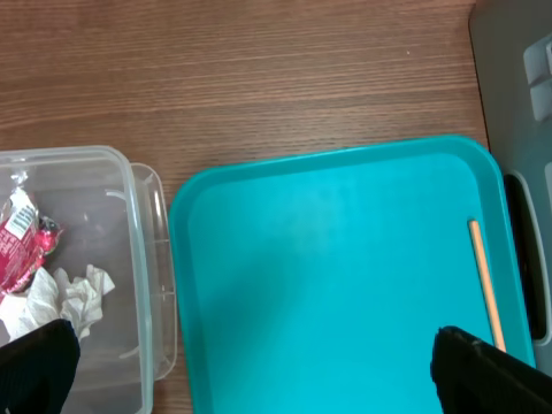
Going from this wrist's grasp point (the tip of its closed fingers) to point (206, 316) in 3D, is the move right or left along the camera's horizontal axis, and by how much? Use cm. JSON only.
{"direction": "left", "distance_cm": 5.7}

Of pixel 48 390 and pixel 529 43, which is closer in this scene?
pixel 48 390

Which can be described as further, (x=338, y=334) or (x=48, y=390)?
(x=338, y=334)

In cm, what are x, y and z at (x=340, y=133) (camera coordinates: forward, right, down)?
(35.5, 6.0, -6.9)

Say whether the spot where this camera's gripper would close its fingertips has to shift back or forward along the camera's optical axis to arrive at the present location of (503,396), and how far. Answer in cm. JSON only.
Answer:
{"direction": "back", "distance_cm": 2.3}

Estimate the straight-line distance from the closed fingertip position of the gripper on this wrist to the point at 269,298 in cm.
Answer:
24.7

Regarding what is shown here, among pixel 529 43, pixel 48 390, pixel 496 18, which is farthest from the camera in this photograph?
pixel 496 18

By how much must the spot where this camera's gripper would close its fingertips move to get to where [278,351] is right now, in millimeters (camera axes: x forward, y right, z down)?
(241, 8, 96)

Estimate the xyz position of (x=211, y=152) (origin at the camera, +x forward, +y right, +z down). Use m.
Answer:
(0.343, -0.060, -0.050)

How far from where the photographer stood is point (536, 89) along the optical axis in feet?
1.01

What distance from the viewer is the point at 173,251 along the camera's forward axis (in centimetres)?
32.4

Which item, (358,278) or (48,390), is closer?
(48,390)

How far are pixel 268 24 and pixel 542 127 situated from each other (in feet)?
0.82

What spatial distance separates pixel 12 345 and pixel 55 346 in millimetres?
11

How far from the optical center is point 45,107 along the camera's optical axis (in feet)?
1.09

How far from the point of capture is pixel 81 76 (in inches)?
13.25

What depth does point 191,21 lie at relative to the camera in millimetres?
349

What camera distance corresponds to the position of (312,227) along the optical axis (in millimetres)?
345

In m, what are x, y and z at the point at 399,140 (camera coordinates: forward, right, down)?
(0.360, 0.116, -0.063)

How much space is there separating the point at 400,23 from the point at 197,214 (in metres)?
0.27

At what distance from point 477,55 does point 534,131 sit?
0.322 feet

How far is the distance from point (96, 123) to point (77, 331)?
18.4 cm

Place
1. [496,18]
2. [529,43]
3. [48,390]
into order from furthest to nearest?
[496,18]
[529,43]
[48,390]

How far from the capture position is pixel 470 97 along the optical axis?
14.54 inches

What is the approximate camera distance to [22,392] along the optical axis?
0.07 meters

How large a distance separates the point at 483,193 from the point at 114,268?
1.133 feet

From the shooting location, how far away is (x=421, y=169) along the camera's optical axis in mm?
357
